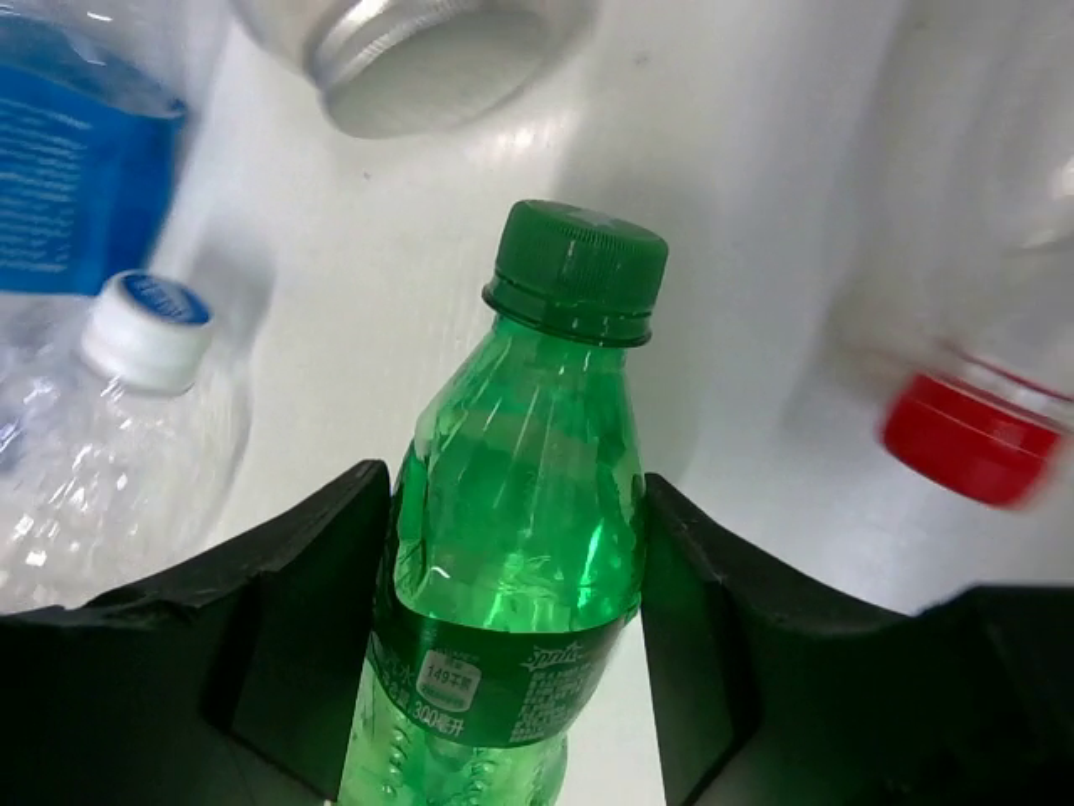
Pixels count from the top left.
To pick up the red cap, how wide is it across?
around 1.9 cm

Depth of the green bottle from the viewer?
around 11.1 cm

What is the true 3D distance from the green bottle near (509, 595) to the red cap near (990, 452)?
around 9.6 cm

